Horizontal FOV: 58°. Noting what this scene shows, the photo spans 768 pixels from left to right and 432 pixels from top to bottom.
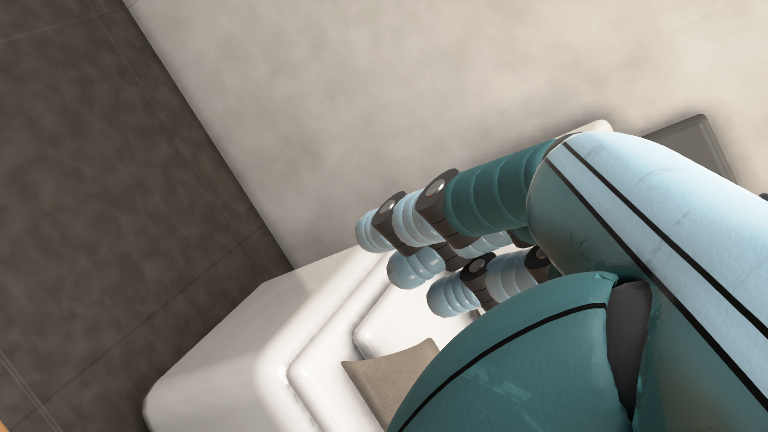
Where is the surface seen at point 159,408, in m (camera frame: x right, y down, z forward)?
(-0.386, 0.331, 1.184)

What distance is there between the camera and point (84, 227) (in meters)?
1.35

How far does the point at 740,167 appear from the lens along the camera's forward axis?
1.20 metres

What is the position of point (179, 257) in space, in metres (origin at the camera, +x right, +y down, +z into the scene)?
(-0.445, 0.090, 1.498)

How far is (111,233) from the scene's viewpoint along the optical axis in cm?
138.8

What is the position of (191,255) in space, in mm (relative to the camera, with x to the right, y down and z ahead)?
(-426, 87, 1524)

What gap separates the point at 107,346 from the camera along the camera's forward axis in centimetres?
130.4

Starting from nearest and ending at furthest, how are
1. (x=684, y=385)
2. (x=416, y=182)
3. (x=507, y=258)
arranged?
1. (x=684, y=385)
2. (x=507, y=258)
3. (x=416, y=182)

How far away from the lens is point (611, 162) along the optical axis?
10.1cm

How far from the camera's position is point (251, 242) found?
167.6 cm

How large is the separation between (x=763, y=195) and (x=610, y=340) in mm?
33

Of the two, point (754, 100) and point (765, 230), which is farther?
point (754, 100)

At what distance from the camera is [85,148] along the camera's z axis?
140.5 cm

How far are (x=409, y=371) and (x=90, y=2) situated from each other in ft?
3.67

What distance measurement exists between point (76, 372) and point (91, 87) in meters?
0.60

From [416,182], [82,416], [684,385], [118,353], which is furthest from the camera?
[416,182]

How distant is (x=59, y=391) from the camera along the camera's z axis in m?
1.21

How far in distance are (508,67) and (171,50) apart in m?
0.81

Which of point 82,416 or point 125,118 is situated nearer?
point 82,416

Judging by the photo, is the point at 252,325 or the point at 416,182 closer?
the point at 252,325

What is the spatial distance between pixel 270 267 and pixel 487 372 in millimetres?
1646

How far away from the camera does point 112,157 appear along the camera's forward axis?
1448 mm

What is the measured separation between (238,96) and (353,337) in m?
0.73
